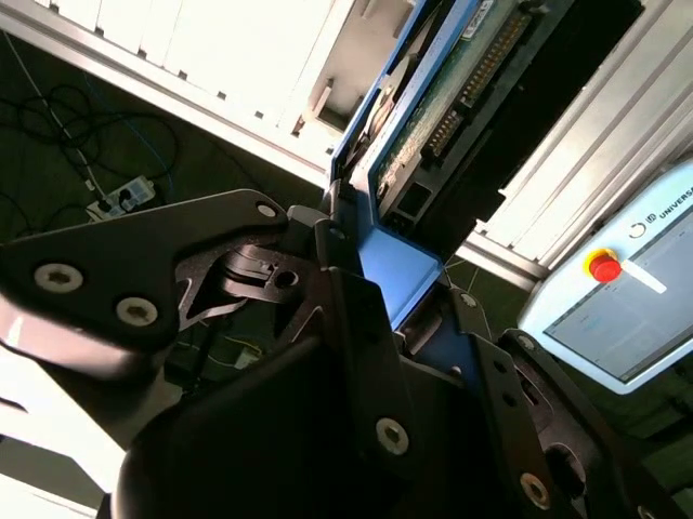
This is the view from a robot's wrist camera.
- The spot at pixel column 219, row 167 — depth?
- 132.3 centimetres from the camera.
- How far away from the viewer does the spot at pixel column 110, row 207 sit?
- Estimated at 137.4 centimetres.
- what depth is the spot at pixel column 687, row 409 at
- It's about 185.7 centimetres away.
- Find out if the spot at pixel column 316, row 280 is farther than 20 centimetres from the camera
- Nope
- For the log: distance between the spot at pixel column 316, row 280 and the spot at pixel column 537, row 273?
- Around 48.7 centimetres.
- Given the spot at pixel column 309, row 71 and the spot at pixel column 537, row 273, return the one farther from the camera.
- the spot at pixel column 537, row 273
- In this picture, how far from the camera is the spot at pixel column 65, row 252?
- Somewhere near 7.0 centimetres.
